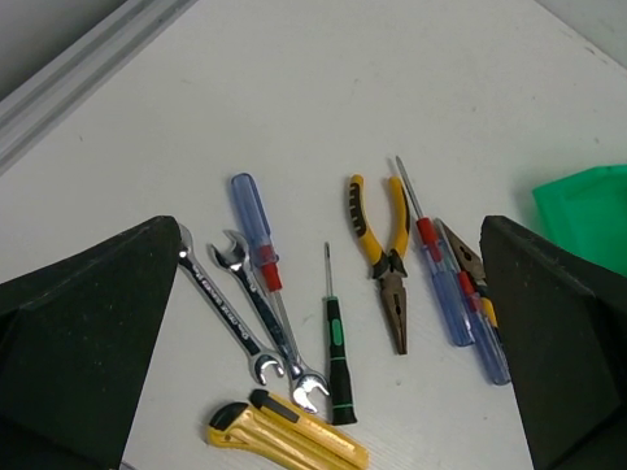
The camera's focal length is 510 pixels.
* **side offset from the fingertips to the yellow knife at (287, 436):** 3.9 cm left.
* **end effector lateral offset to the blue screwdriver at (252, 222):** 7.4 cm left.
* **the small green screwdriver at (336, 352) forward offset from the jaw tips along the gripper's pointing direction:** 6.2 cm.
* **axial distance tip to the blue screwdriver at (252, 222):** 15.2 cm.
